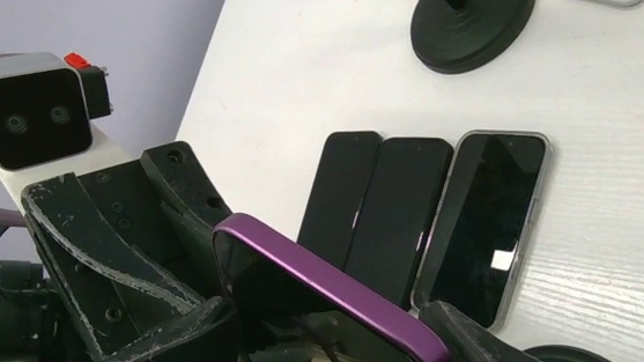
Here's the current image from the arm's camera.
Query: does the tool need to go right to center on the phone stand at x=472, y=13
Result: Yes
Query: Compute the lateral displacement of the purple-edged phone from the center of the fingertips. Give it in millimeters.
Result: 5 mm to the left
Query: At what distance from the camera does the phone stand at x=472, y=13 appear, in millimeters?
Result: Roughly 416 mm
Query: State the lateral offset of the purple case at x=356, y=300 with respect to the gripper tips. Give it in millimeters.
Result: 7 mm to the right
